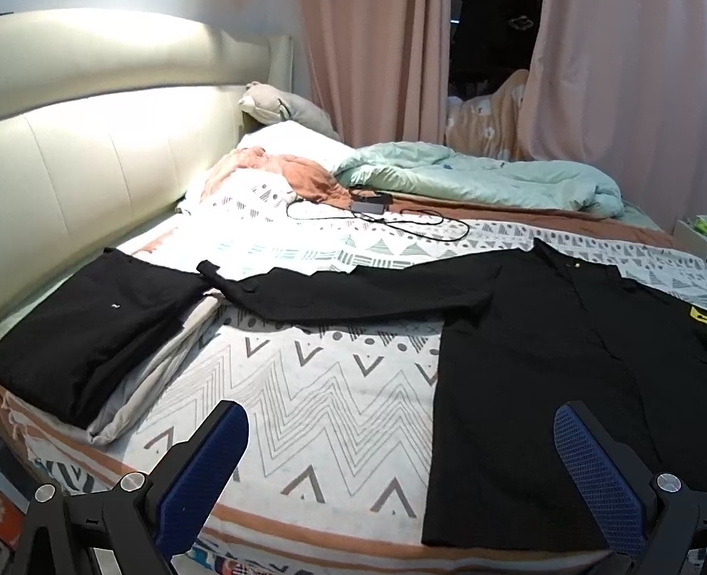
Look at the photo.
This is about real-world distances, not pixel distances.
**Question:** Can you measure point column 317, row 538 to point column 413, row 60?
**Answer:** 1.611 metres

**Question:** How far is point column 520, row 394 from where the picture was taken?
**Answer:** 0.382 metres

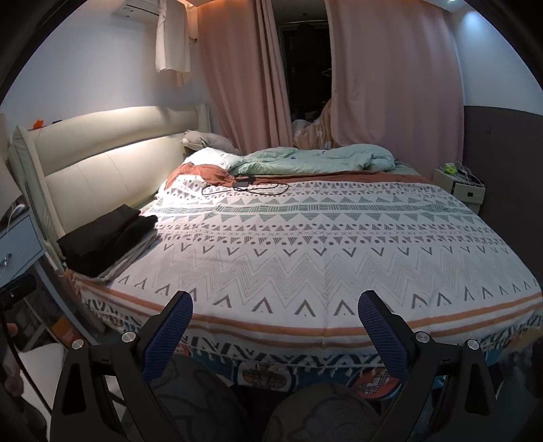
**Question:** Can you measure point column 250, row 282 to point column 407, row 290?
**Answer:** 0.370 metres

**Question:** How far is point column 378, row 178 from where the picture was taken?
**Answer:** 1.091 metres

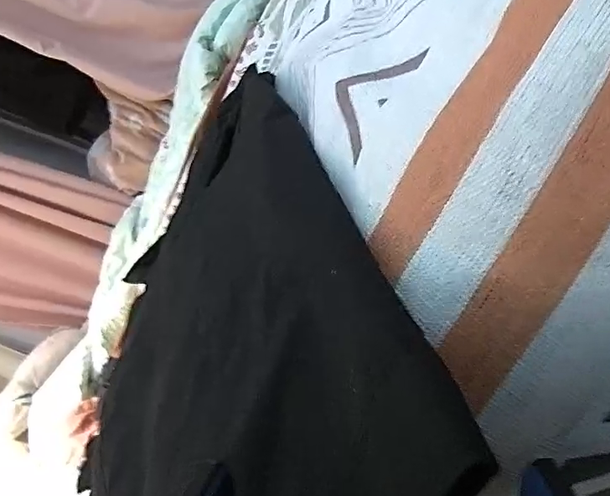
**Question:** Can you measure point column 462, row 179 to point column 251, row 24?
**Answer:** 1.217 metres

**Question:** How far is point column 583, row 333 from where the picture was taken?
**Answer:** 0.095 metres

